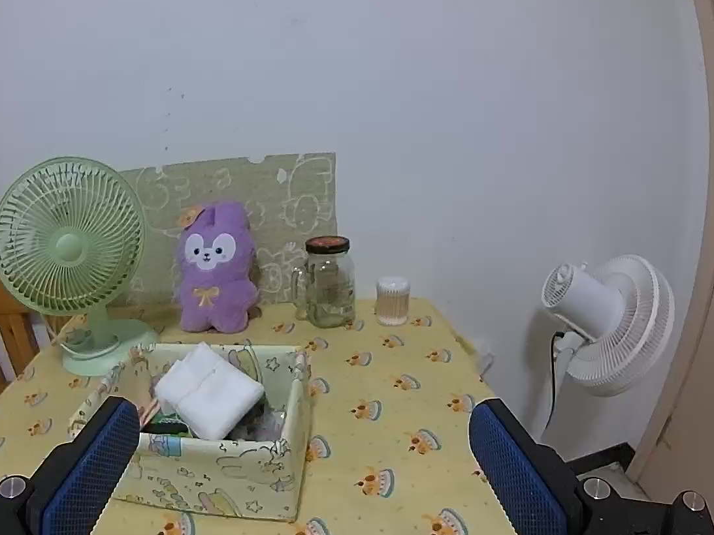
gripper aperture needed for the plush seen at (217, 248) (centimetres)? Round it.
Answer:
Looks like 12 centimetres.
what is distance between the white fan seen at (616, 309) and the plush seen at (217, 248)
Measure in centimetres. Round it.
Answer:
It's about 75 centimetres.
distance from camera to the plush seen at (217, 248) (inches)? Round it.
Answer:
It's roughly 26 inches from the lens.
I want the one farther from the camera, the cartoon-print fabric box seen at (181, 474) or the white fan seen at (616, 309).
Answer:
I think the white fan.
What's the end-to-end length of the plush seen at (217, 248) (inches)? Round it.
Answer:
Estimated 9 inches.
